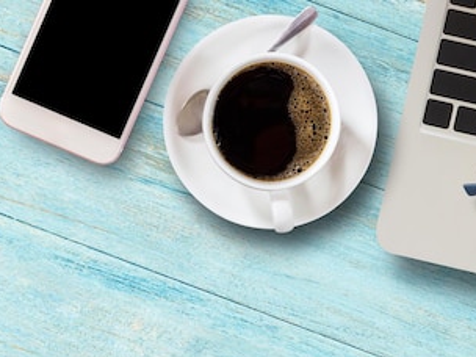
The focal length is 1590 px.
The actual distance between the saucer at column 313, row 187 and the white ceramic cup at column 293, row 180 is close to 1 inch.
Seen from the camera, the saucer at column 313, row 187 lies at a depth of 39 inches.
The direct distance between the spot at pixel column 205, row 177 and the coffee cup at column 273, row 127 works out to 2 inches.
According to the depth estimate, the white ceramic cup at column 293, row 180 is 38 inches from the camera.
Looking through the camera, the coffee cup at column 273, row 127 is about 39 inches away.
